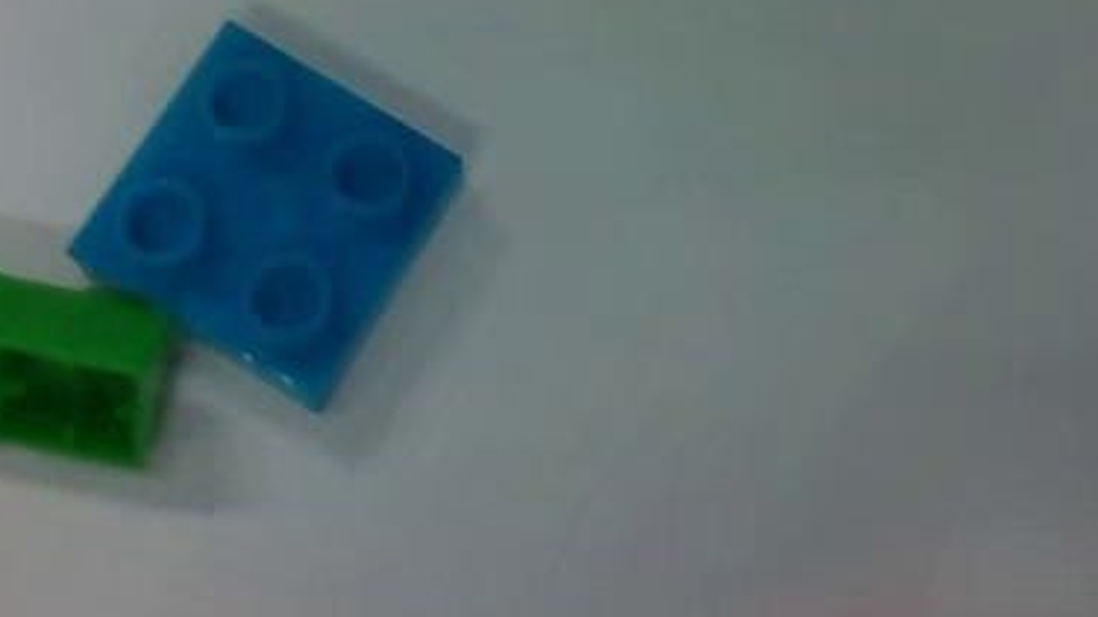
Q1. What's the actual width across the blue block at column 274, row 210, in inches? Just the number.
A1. 1.2

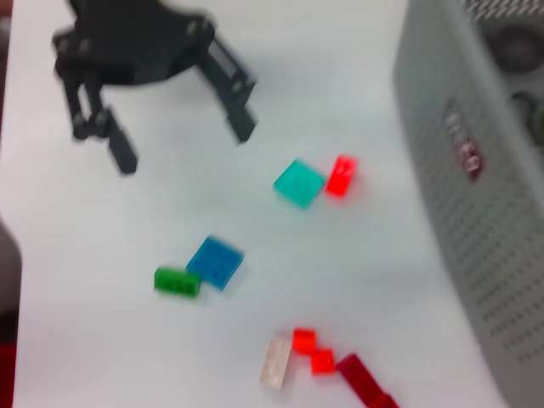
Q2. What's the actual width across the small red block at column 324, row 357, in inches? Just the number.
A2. 0.6

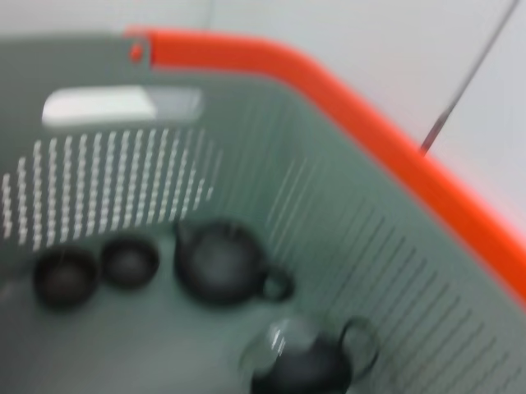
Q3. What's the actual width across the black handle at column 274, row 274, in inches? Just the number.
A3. 1.2

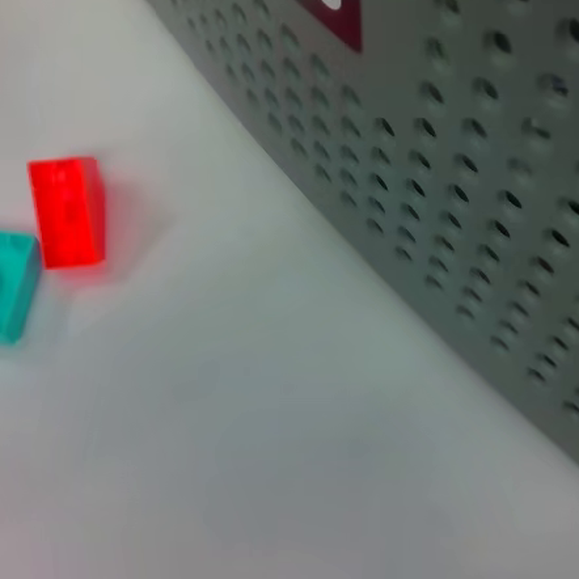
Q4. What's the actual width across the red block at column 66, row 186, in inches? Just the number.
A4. 0.8

